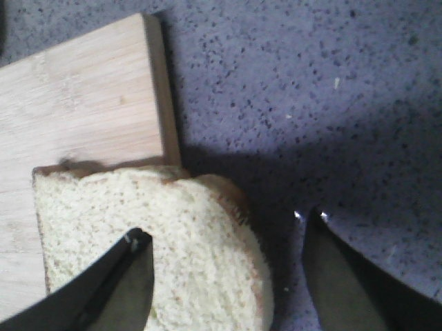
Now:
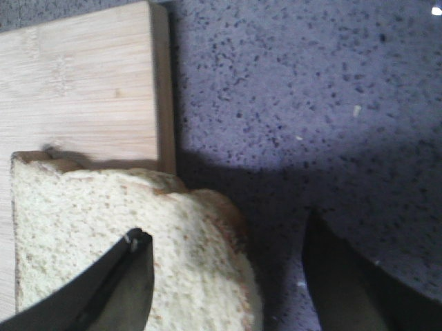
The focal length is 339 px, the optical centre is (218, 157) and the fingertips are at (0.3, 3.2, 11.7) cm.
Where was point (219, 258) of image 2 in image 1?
[225, 233]
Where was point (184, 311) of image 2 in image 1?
[199, 288]
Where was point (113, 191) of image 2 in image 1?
[126, 187]
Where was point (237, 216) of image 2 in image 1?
[239, 193]
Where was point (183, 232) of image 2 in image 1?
[191, 214]
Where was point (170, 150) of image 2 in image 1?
[174, 146]
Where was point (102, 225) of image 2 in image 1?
[119, 221]
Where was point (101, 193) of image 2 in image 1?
[115, 191]
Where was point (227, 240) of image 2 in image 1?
[231, 214]
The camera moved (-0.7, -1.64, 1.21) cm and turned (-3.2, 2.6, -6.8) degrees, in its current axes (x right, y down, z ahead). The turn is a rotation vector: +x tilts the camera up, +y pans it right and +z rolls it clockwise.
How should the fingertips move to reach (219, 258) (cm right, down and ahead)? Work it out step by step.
Match in image 1: (225, 233)
Lens distortion: small
Corrected for the turn = (225, 233) rotated by (3.2, -2.6, 6.8) degrees = (202, 213)
Parallax in y = 213 - 258 = -45 px
Pixels from centre = 213 - 157 = 56 px
Depth = (focal length * move down - pixels from centre * move ahead) / parallax = (339 * (-1.64) - 56 * 1.21) / (-45) = (-555.96 - 67.76) / (-45) = -623.72 / (-45) = 13.9 cm
Right of the camera = (x - centre x) * depth / focal length = (219 - 218) * 13.9 / 339 = 0.0 cm
Down from the camera = (y - centre y) * depth / focal length = (258 - 157) * 13.9 / 339 = 4.1 cm
From the fingertips = (right, down, depth) - fingertips = (0.0, 4.1, 13.9) - (0.3, 3.2, 11.7) = (-0.3, 0.9, 2.2) cm
Between the fingers? no
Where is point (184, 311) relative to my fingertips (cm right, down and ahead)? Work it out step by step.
Match in image 1: (199, 288)
Lens distortion: small
Corrected for the turn = (199, 288) rotated by (3.2, -2.6, 6.8) degrees = (170, 263)
Parallax in y = 263 - 311 = -48 px
Pixels from centre = 263 - 157 = 106 px
Depth = (focal length * move down - pixels from centre * move ahead) / parallax = (339 * (-1.64) - 106 * 1.21) / (-48) = (-555.96 - 128.26) / (-48) = -684.22 / (-48) = 14.3 cm
Right of the camera = (x - centre x) * depth / focal length = (184 - 218) * 14.3 / 339 = -1.4 cm
Down from the camera = (y - centre y) * depth / focal length = (311 - 157) * 14.3 / 339 = 6.5 cm
From the fingertips = (right, down, depth) - fingertips = (-1.4, 6.5, 14.3) - (0.3, 3.2, 11.7) = (-1.7, 3.3, 2.6) cm
Between the fingers? no
